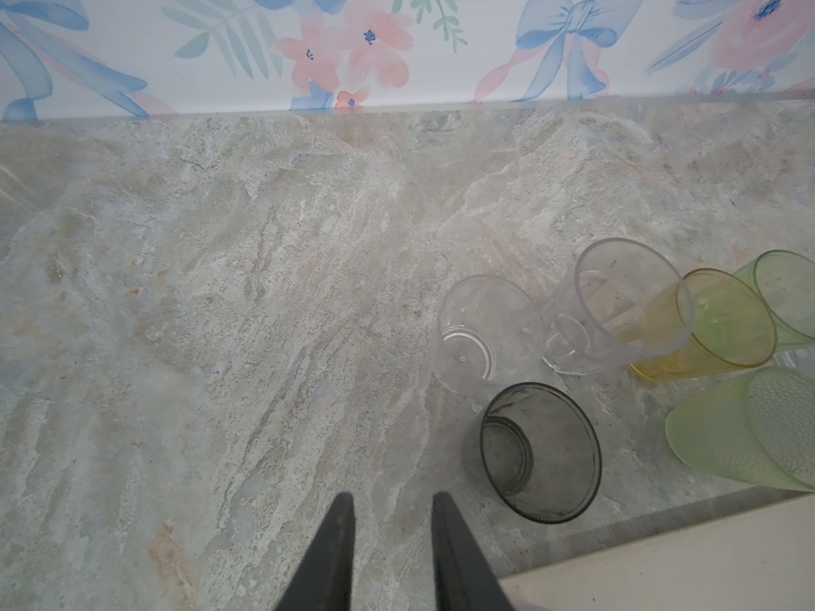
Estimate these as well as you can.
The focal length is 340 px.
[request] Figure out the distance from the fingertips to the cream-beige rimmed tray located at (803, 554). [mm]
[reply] 380
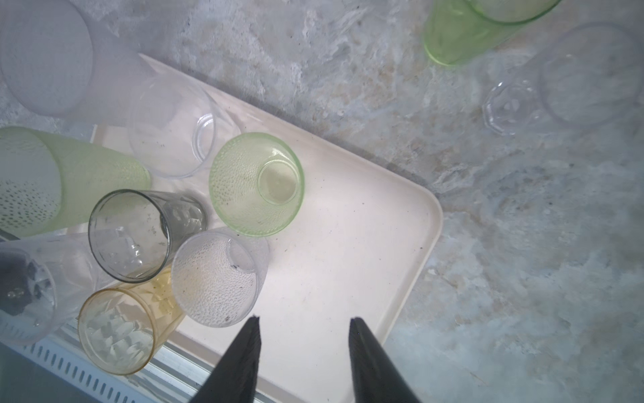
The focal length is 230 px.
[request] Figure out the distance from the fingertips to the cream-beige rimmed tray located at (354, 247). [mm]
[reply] 160
